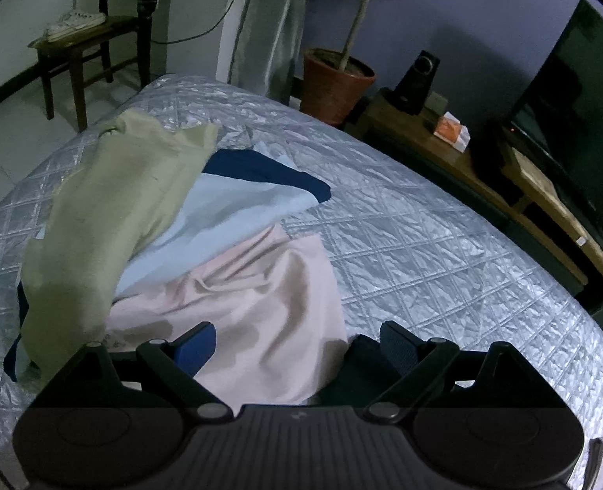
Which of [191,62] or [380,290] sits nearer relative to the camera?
[380,290]

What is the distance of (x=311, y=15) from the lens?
988 mm

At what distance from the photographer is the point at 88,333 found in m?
0.133

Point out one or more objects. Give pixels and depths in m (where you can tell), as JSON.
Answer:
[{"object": "speaker", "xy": [417, 81], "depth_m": 0.850}, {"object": "dark garment", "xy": [358, 363], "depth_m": 0.247}, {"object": "silver quilted bed", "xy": [436, 234], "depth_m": 0.387}, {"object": "potted plant", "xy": [335, 81], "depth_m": 0.780}, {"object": "TV", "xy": [566, 108]}]

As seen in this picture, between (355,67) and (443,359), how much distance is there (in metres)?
1.027

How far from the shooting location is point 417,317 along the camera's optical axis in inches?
11.91

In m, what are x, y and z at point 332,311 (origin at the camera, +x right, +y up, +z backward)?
(0.029, -0.061, -0.265)

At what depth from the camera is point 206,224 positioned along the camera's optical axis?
23.7 cm

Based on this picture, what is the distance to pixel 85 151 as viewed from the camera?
0.316m

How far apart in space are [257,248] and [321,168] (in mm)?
183

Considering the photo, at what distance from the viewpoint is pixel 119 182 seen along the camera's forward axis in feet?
0.607

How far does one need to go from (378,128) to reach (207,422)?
93.8 centimetres

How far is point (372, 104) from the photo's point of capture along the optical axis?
0.914 m

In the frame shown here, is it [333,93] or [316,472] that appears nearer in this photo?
[316,472]

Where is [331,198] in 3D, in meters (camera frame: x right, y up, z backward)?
(0.039, 0.060, -0.371)

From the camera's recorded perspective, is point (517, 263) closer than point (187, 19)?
Yes

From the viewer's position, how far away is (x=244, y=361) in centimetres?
22.2

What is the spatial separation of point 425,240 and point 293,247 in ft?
0.702
